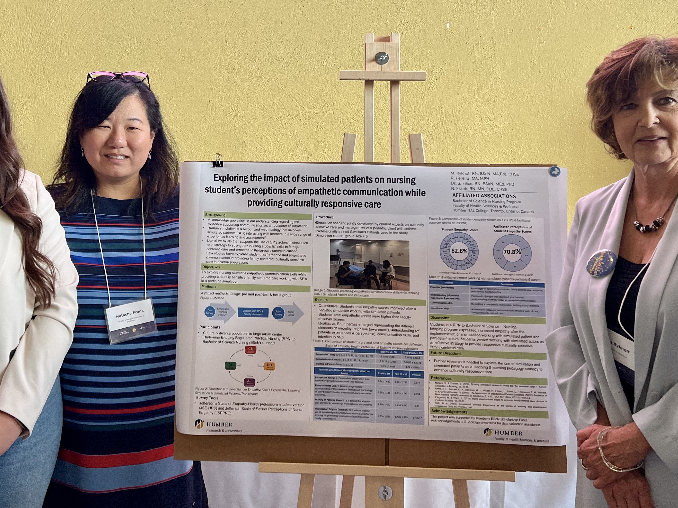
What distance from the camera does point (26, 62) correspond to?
2.48 m

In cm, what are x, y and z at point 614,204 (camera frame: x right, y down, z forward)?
(63, -11, 148)

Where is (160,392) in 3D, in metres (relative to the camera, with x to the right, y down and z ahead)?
(-0.48, 0.37, 1.63)

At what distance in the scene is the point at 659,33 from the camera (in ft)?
8.57

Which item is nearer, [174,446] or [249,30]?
[174,446]

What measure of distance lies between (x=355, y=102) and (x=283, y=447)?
1.58 metres

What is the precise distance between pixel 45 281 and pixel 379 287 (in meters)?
0.78

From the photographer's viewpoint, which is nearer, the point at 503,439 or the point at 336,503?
the point at 503,439

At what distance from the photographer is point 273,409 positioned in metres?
1.45

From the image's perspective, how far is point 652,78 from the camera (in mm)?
1332

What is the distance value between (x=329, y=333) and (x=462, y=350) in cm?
31

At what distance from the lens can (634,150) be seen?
138cm

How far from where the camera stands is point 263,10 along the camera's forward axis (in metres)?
2.53

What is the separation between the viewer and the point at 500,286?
4.87 ft

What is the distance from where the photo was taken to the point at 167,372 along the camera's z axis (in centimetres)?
164

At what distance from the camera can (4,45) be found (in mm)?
2459

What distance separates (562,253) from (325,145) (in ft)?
4.28

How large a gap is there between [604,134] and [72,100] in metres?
2.03

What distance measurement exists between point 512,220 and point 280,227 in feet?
1.81

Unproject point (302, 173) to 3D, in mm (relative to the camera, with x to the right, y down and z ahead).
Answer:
(-89, -196, 1504)
